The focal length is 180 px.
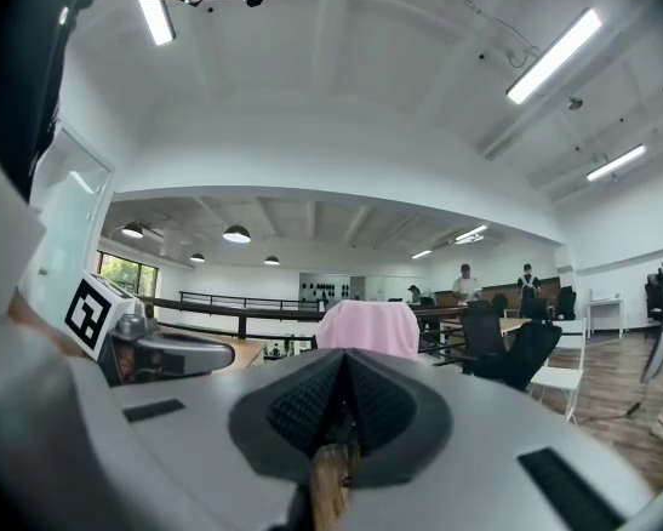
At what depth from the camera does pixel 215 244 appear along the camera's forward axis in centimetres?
591.8

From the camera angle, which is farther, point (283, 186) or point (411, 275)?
point (411, 275)

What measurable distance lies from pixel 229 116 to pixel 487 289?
7.494 metres

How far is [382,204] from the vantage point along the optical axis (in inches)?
77.87

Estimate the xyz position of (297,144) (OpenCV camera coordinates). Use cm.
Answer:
(-41.6, -140.5, 188.8)

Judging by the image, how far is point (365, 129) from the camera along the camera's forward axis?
6.770ft

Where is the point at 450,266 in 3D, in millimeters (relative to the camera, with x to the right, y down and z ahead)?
(4419, 52, 6031)

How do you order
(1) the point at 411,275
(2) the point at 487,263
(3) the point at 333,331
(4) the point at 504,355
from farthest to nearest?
(1) the point at 411,275, (2) the point at 487,263, (4) the point at 504,355, (3) the point at 333,331

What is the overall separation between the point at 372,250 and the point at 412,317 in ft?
19.700

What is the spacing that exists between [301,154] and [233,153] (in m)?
0.797

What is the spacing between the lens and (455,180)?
208.9 centimetres

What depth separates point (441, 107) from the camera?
1.857 m

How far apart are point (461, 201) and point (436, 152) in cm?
85.2

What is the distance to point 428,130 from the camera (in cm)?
222.3

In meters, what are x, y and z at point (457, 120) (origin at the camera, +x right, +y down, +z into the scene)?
(1.932, -2.261, 1.985)

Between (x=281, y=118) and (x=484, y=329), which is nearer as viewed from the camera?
(x=484, y=329)

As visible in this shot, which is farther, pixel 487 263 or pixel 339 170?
pixel 487 263

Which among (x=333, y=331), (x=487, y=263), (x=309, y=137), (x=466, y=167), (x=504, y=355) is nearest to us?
(x=333, y=331)

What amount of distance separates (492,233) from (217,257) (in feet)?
29.328

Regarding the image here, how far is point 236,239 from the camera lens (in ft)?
11.356

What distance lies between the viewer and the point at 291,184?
5.806 ft

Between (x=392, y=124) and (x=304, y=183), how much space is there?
1.692 meters

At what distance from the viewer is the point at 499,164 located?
7.752 ft
